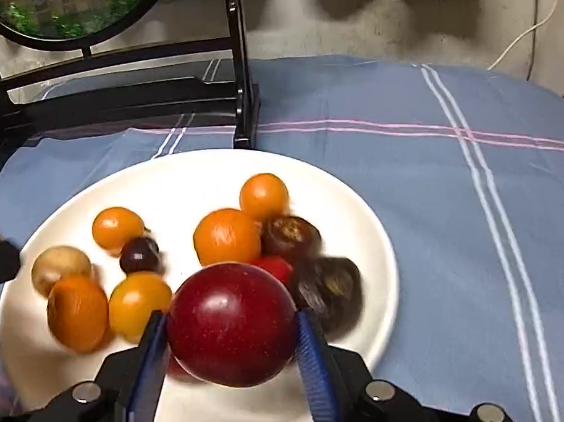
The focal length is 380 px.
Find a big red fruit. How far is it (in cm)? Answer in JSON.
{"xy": [231, 329], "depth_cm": 10.6}
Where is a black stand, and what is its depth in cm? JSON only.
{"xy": [8, 126], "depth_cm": 44.6}
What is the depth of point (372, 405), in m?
0.071
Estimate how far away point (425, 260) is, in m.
0.232
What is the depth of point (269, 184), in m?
0.267
